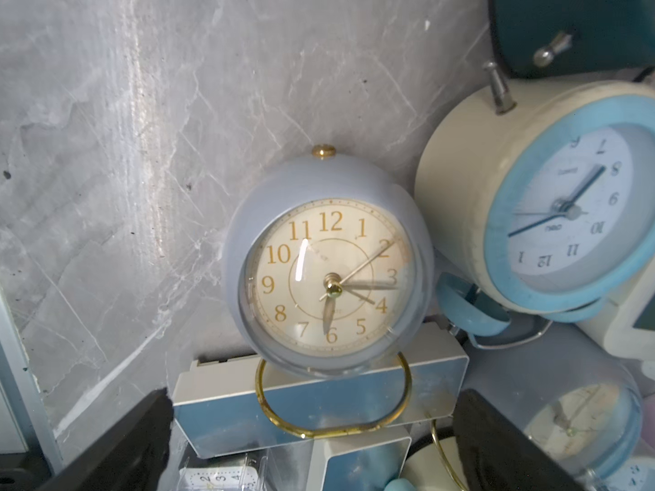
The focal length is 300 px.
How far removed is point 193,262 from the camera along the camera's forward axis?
15.6cm

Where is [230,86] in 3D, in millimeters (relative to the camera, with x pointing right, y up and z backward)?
(-42, 64, -128)

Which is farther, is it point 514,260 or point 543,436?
point 543,436

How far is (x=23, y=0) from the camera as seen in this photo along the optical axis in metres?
0.106

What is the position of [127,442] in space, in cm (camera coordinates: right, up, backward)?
(-4.9, -4.5, -7.4)

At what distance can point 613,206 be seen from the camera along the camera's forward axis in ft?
0.410

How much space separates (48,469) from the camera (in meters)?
0.206

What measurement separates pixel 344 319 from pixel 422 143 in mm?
87

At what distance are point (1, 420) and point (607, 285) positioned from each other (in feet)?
1.077

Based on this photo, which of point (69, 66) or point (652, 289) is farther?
point (652, 289)

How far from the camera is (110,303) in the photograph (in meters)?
0.159

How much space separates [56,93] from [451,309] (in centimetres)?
19.2

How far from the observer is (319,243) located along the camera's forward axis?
0.381 ft

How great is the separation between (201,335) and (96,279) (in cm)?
6.1

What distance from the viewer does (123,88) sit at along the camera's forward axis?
122 millimetres

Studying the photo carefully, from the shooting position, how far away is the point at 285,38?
0.124 metres

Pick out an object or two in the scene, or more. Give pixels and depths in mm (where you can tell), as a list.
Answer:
- mirror-faced rectangular clock [225, 415]
- grey-blue round alarm clock [330, 279]: 121 mm
